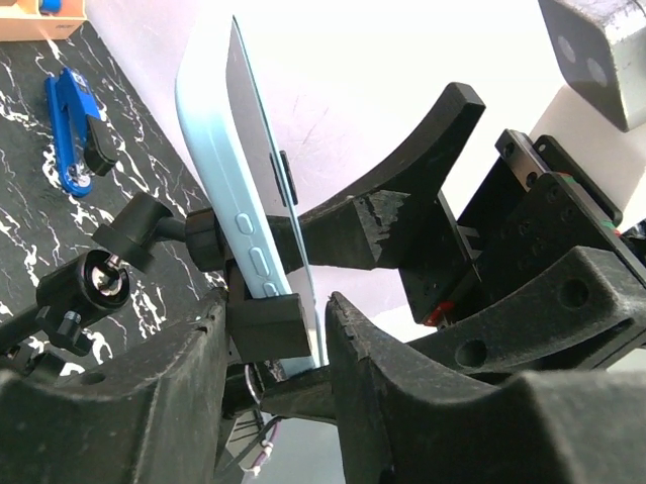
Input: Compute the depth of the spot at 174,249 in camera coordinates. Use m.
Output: Approx. 0.567 m.
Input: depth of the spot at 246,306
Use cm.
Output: Approx. 12.9 cm.
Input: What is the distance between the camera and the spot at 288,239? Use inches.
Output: Approx. 7.4 in.
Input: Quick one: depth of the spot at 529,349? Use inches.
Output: Approx. 5.0 in.
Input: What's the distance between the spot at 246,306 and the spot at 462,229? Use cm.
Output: Approx. 11.7 cm.
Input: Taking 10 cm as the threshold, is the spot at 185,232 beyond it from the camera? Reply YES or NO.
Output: YES.
